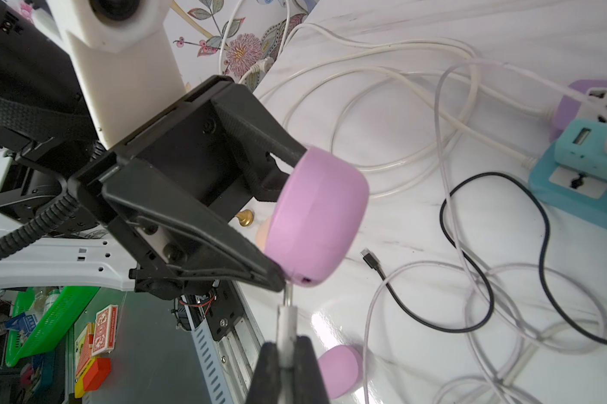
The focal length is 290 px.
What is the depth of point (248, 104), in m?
0.142
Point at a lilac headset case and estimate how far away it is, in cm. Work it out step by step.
Position in the image: (324, 198)
Edges: (287, 278), (344, 161)
Apparent size = sqrt((344 - 287)**2 + (278 - 161)**2) = 130 px
Real size ~ 4.2 cm
Depth = focal length * real size / apparent size = 290 * 4.2 / 130 = 9.4 cm
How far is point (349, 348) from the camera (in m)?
0.319
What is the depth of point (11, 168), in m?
0.217
